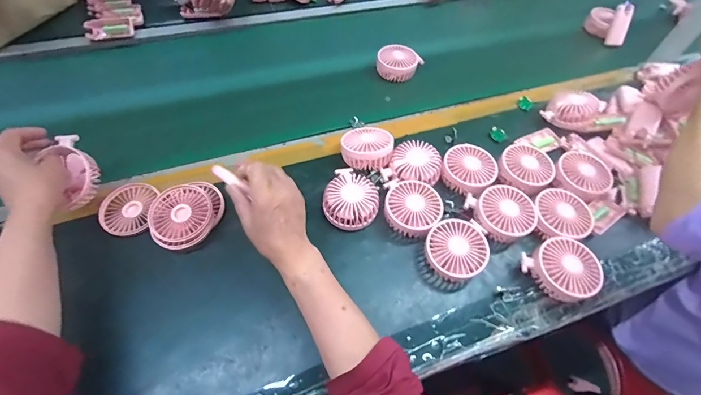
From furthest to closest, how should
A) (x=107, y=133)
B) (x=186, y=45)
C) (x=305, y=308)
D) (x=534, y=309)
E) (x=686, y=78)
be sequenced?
(x=186, y=45) → (x=107, y=133) → (x=686, y=78) → (x=534, y=309) → (x=305, y=308)

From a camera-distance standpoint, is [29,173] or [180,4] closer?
[29,173]

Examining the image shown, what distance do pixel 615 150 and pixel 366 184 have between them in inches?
18.84

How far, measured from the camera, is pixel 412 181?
552mm

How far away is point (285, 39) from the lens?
821mm

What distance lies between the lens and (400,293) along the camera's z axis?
0.51 meters

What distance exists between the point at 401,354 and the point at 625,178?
545 mm

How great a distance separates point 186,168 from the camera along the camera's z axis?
581mm

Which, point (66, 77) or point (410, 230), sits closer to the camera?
point (410, 230)

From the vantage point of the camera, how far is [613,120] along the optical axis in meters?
0.66

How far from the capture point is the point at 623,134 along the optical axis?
0.63m

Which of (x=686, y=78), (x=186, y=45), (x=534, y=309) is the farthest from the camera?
(x=186, y=45)

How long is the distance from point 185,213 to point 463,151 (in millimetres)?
462

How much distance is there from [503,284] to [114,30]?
955 mm

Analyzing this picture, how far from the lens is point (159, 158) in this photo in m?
0.72

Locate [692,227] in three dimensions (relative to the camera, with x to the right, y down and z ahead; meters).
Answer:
(0.401, 0.035, 0.398)

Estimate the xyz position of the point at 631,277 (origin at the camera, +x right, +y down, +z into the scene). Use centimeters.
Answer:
(43.6, 12.4, 52.5)

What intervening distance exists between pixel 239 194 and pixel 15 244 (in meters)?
0.27

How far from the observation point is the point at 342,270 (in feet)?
1.73

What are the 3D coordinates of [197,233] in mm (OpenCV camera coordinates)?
(-224, 52, 495)

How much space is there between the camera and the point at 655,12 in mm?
1032

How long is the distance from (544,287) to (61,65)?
1.05m
